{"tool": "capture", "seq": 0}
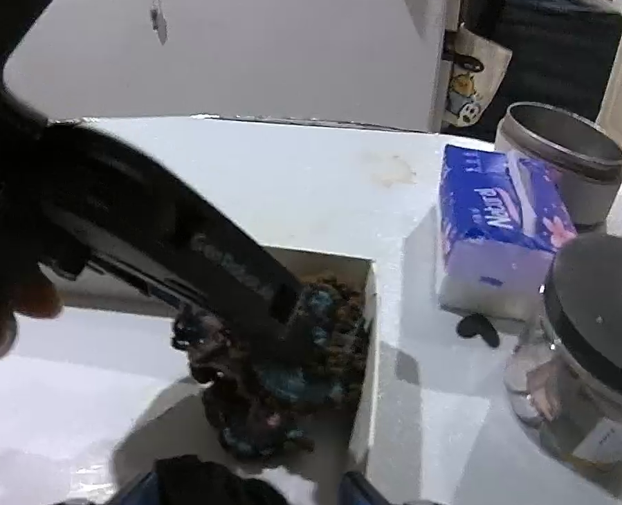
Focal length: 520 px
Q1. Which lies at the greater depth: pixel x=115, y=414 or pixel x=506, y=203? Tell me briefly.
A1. I'd go with pixel x=506, y=203.

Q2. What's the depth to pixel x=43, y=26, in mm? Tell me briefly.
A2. Around 1016 millimetres.

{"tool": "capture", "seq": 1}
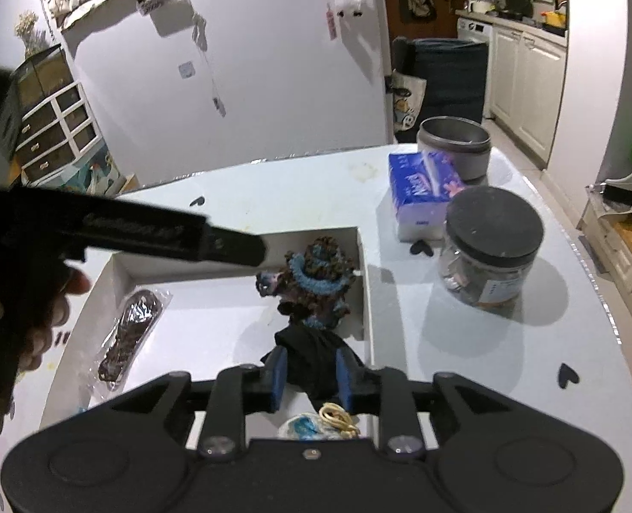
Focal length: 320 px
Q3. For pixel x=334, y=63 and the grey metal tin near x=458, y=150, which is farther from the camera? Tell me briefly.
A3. That would be pixel x=334, y=63.

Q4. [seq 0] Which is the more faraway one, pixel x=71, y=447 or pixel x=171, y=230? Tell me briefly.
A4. Pixel x=71, y=447 is farther.

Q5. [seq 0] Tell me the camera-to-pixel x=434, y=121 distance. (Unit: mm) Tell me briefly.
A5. About 1150 millimetres.

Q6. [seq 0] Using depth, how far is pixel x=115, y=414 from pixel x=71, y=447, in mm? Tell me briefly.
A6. That's roughly 29 millimetres.

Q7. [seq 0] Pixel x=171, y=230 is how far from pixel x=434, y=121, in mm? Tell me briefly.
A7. About 1128 millimetres.

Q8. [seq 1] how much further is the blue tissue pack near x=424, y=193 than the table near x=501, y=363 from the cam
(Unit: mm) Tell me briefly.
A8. Estimated 86 millimetres.

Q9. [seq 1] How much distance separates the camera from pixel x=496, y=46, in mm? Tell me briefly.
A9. Roughly 1685 millimetres.

